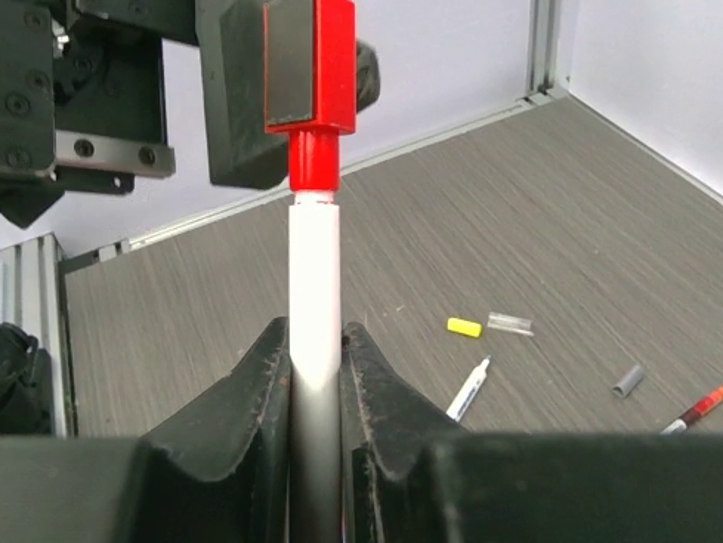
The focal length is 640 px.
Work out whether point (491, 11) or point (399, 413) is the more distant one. point (491, 11)
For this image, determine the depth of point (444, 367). approx. 596 mm
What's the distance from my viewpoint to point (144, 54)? approx. 205 mm
